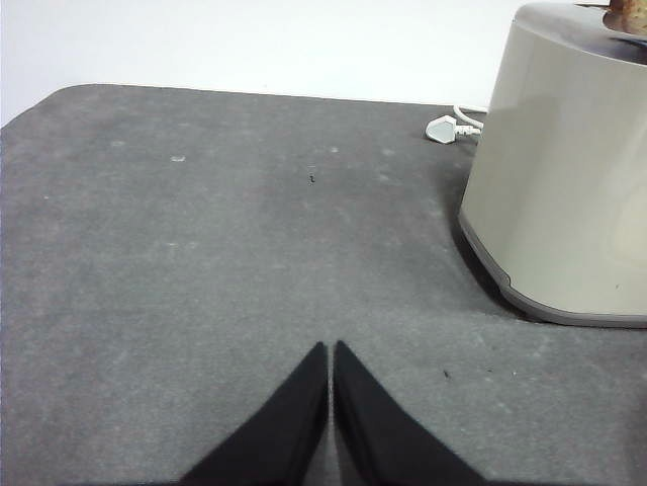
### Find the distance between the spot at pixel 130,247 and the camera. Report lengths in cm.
Roughly 35.2cm.

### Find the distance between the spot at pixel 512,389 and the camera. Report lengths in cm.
Roughly 26.9cm.

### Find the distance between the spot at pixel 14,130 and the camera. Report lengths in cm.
Roughly 51.4cm.

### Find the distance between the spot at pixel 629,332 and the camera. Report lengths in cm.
Roughly 31.8cm.

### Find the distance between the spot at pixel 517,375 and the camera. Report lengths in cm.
Roughly 27.8cm.

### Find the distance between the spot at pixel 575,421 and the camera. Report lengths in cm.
Roughly 25.5cm.

